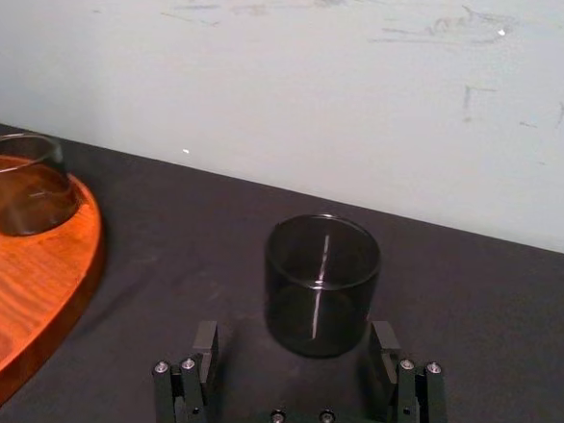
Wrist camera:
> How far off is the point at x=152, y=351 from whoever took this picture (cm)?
22.0 centimeters
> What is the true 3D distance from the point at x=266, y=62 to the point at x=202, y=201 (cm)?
13.8 centimeters
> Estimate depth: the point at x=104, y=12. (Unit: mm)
361 millimeters
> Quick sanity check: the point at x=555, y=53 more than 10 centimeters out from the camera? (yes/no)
Yes
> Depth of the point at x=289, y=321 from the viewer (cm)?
20.6 centimeters
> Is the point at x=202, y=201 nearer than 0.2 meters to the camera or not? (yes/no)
No
